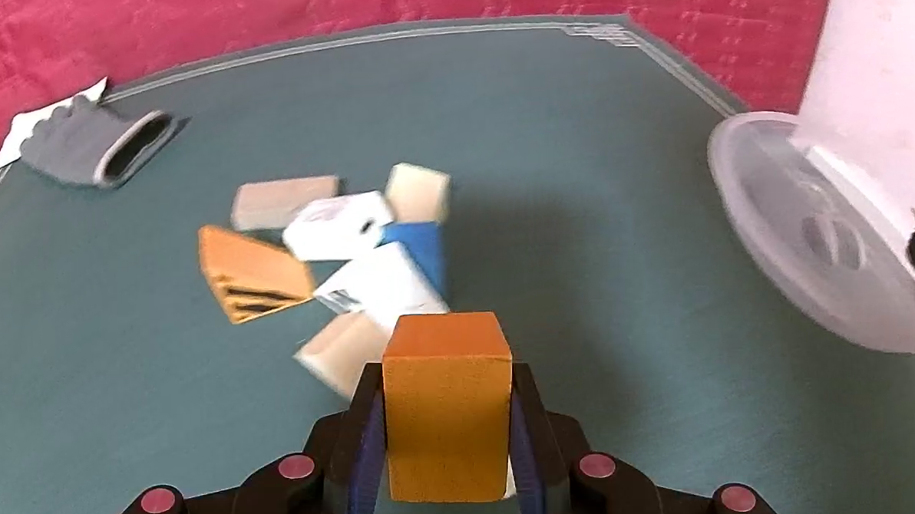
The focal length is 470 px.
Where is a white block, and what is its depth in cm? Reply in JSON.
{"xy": [343, 228], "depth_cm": 21.2}
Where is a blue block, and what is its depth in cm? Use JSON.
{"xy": [420, 238], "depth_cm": 21.1}
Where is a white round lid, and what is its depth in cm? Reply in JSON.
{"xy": [808, 214], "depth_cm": 26.9}
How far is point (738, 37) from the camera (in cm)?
59.6
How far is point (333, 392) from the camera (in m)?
0.189
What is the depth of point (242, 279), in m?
0.195
